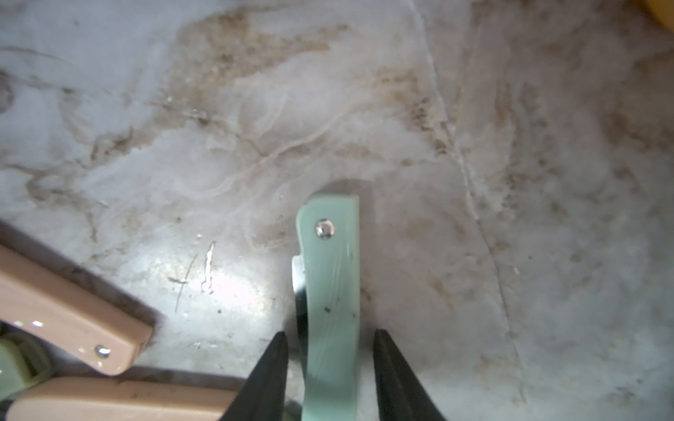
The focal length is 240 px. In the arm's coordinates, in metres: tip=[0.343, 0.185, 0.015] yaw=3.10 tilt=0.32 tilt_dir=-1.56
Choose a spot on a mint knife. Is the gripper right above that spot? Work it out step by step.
Mint knife: pixel (330, 292)
Where the gripper would land: (333, 344)
Gap right in the image ≈ -0.001 m
Gap up in the image ≈ 0.025 m
Image right, in the arm's axes = (cos(yaw), sin(yaw)) = (cos(3.10), sin(3.10)) = (-0.999, 0.042)
Image up, in the arm's axes = (-sin(yaw), cos(yaw)) = (-0.042, -0.999)
Move = gap right × image right + gap up × image up = -0.001 × (-0.999, 0.042) + 0.025 × (-0.042, -0.999) = (0.000, -0.025) m
Target = tip + move = (0.343, 0.185) + (0.000, -0.025) = (0.343, 0.160) m
Length of the move = √(0.000² + (-0.025)²) = 0.025 m
Lined up (within 0.02 m)? 0.025 ≥ 0.02, so no
